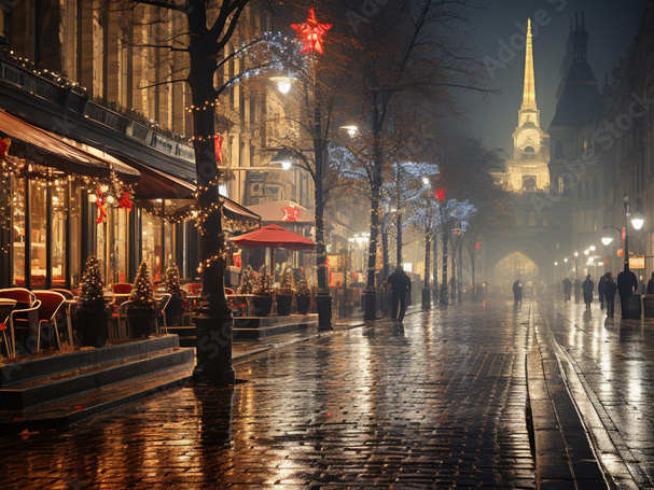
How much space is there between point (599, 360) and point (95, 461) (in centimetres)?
1109

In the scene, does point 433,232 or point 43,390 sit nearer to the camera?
point 43,390

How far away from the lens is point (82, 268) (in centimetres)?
1756

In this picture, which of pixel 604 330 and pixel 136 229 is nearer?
pixel 136 229

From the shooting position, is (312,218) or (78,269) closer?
(78,269)

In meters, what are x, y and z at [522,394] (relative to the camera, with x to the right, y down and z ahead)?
(2.41, 1.85, 11.56)

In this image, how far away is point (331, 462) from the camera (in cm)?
727

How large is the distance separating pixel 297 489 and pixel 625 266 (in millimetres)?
29549

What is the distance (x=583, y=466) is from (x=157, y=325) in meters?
10.6

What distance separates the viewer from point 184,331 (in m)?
18.8

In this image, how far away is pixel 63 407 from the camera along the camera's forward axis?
9.93m

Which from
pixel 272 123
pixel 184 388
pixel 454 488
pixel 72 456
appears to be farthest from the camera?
pixel 272 123

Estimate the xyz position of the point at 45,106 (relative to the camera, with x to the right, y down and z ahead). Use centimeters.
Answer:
(-580, -287, 1895)

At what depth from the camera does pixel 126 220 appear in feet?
76.0

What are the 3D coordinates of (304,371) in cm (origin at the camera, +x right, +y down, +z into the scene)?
(-35, 197, 1447)

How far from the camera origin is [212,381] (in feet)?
41.7

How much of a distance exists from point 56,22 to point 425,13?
49.2 feet

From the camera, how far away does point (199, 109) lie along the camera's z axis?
13331mm

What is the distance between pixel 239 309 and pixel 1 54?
9.83 metres

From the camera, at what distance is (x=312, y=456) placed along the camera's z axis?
753 cm

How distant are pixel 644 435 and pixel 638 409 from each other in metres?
1.69

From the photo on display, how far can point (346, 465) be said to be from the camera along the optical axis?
7.15 m

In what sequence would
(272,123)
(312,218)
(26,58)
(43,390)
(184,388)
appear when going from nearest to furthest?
(43,390), (184,388), (26,58), (312,218), (272,123)
